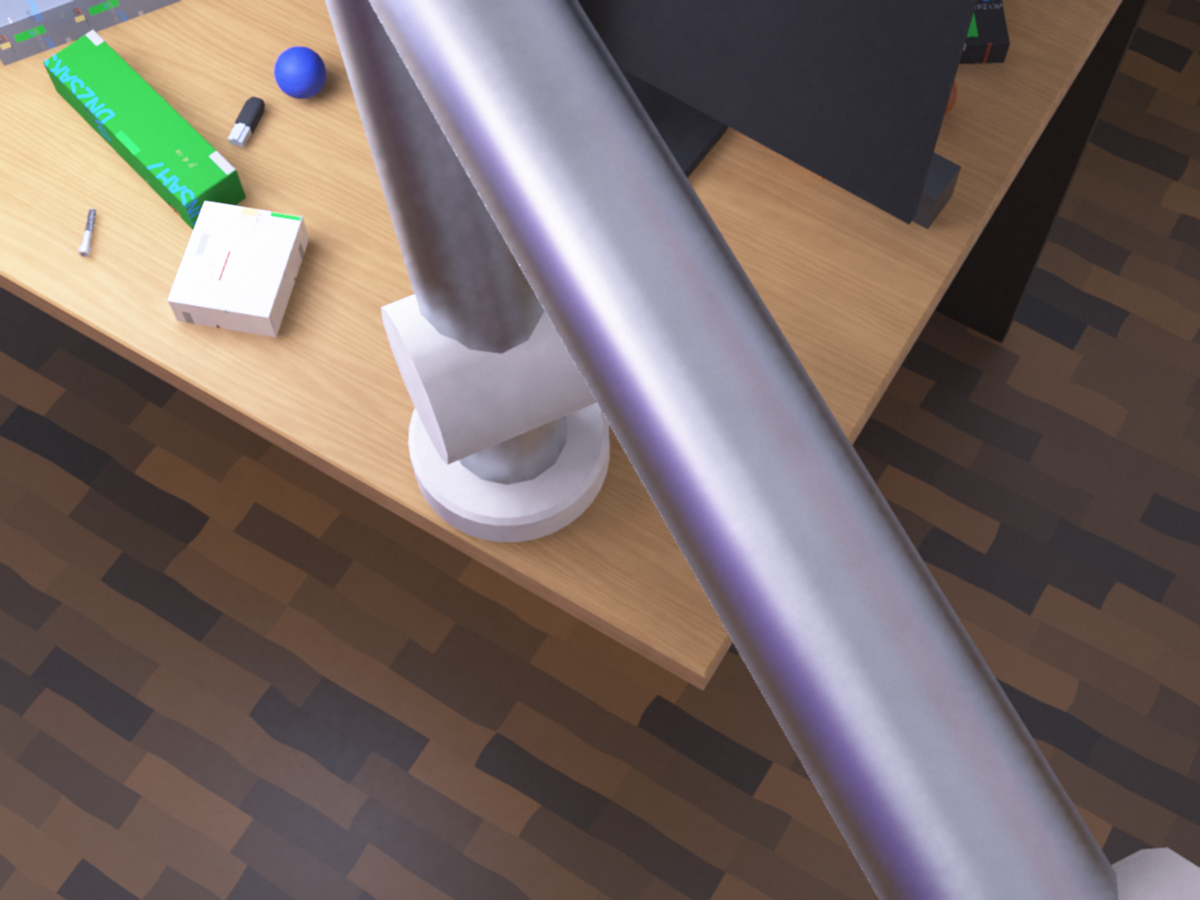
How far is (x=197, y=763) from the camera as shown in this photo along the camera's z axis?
170.8 cm

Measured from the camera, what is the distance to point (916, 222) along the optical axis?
47.07 inches

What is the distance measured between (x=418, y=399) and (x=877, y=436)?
3.258 feet

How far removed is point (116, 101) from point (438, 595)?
74.4 centimetres

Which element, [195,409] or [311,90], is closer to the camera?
[311,90]

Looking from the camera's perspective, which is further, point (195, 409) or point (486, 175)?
point (195, 409)

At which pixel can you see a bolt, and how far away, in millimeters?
(88, 233), 1190 millimeters

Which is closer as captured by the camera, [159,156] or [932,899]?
[932,899]

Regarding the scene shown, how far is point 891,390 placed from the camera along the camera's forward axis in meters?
1.905

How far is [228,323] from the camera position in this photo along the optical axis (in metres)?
1.151

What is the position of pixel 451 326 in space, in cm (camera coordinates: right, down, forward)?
(-8.5, -7.1, 92.5)

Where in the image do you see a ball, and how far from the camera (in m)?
[300, 72], 1.222 m

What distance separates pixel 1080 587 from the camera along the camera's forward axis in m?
1.790

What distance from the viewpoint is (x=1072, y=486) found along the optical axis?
1.846m

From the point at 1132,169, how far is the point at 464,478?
4.270ft

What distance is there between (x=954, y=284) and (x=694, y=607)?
95.1cm

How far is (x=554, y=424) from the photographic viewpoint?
1.026 meters

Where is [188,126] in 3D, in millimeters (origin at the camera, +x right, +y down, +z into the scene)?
(-307, -241, 1198)

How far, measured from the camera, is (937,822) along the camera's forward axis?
1.834ft
